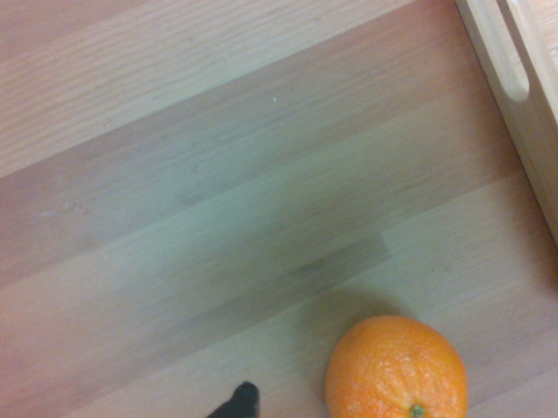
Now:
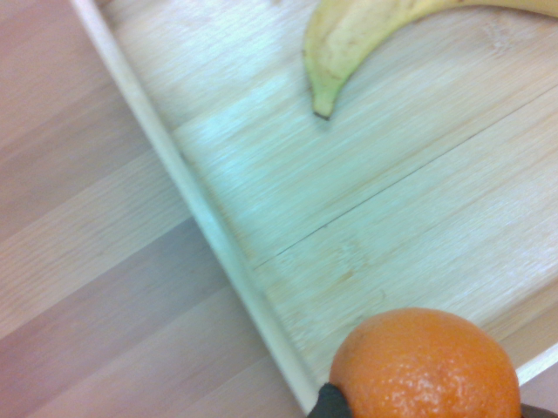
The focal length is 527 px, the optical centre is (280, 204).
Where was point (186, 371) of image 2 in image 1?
[422, 164]
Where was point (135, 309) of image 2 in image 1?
[374, 78]
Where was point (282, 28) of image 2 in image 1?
out of view
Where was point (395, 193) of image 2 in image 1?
out of view
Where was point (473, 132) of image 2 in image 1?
out of view
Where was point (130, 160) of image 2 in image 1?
out of view
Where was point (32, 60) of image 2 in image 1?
out of view
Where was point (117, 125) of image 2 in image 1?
out of view
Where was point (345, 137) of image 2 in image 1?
out of view
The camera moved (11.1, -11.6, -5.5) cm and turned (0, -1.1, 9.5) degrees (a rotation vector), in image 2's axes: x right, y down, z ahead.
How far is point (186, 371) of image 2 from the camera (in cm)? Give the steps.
In image 1: (422, 164)
Lens distortion: small
With the camera's turn undone = (422, 164) rotated by (0, 1.1, -9.5) degrees = (424, 140)
Disparity in x = 424 − 186 = 238 px
Pixels from centre = 424 − 280 = 144 px
Depth = (focal length × move right − pixels from centre × move ahead) / disparity = (527 × 11.1 − 144 × (-5.5)) / 238 = (5849.7 − (-792)) / 238 = 6641.7 / 238 = 27.9 cm
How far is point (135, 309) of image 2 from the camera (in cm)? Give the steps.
In image 1: (374, 78)
Lens distortion: small
With the camera's turn undone = (374, 78) rotated by (0, 1.1, -9.5) degrees = (362, 63)
Disparity in y = 63 − 309 = -246 px
Pixels from centre = 63 − 204 = -141 px
Depth = (focal length × move down − pixels from centre × move ahead) / disparity = (527 × (-11.6) − (-141) × (-5.5)) / (-246) = (-6113.2 − 775.5) / (-246) = -6888.7 / (-246) = 28.0 cm
